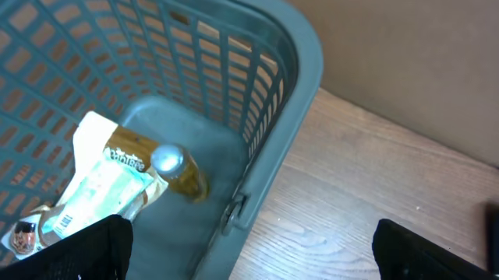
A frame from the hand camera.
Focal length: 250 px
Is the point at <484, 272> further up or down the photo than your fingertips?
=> down
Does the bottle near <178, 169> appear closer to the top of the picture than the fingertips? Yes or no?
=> yes
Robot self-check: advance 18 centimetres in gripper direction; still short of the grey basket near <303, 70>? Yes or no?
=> no
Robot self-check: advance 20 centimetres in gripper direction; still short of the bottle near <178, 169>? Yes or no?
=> no
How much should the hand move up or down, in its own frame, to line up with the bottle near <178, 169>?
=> down by 6 centimetres
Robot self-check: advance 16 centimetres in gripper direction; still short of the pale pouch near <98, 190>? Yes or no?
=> yes
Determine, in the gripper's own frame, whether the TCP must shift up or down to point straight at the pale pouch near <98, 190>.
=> down
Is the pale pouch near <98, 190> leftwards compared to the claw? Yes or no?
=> yes
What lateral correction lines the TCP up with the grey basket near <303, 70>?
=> right by 4 centimetres
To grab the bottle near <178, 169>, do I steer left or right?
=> left
